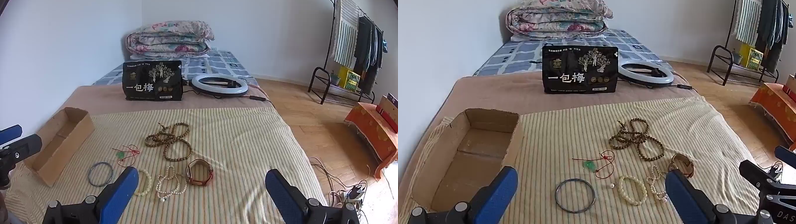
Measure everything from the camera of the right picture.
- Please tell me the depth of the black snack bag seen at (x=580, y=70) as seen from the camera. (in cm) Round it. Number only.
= 54
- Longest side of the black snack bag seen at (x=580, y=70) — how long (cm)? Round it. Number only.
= 24
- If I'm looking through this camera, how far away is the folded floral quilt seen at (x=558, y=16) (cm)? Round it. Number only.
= 108
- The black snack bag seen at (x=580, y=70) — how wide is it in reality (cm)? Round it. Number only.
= 15
